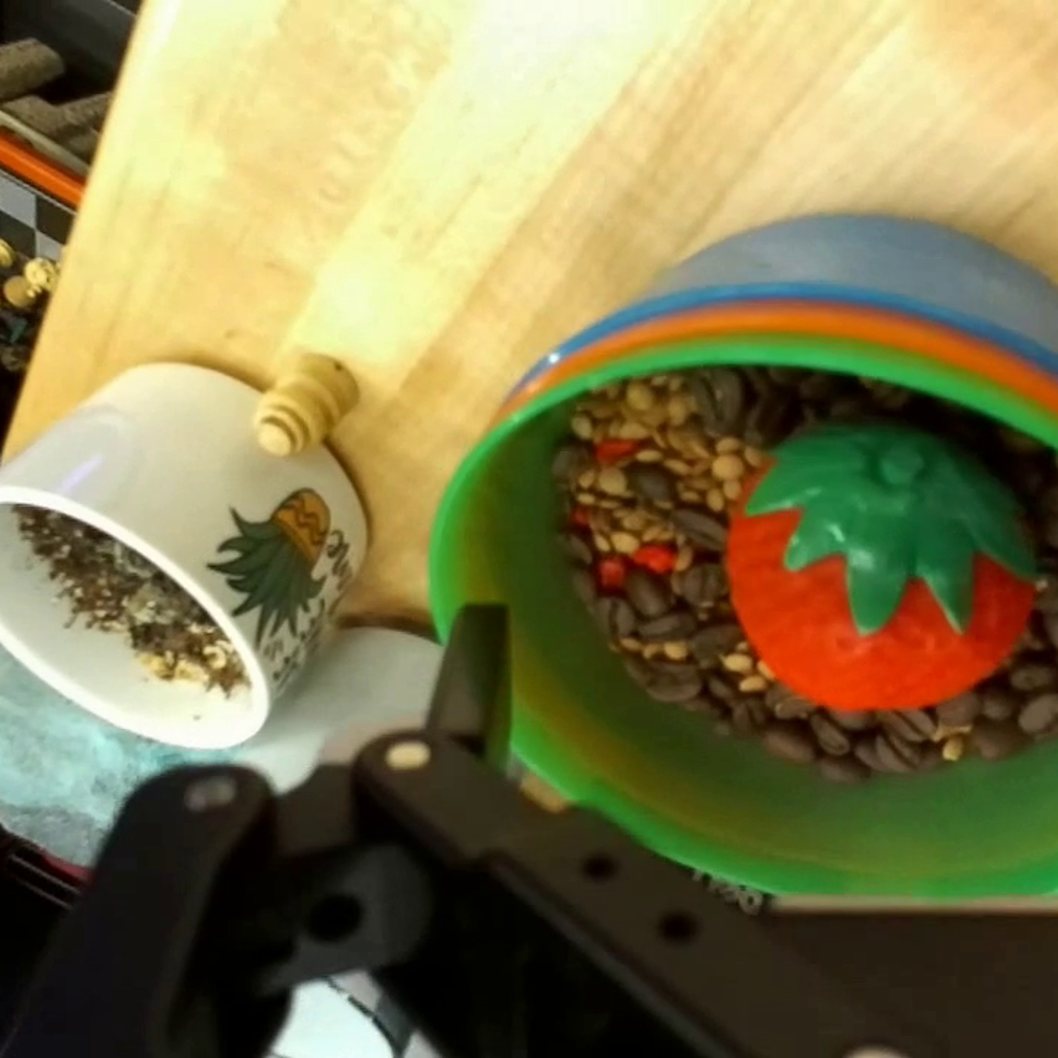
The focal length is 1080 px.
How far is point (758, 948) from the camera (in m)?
0.08
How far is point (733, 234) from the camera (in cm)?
18.6
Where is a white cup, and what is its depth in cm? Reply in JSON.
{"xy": [153, 468], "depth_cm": 22.8}
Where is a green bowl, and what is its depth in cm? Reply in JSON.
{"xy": [982, 828], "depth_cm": 18.8}
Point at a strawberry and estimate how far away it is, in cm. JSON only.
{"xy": [877, 553], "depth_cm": 15.6}
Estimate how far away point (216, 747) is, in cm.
26.1
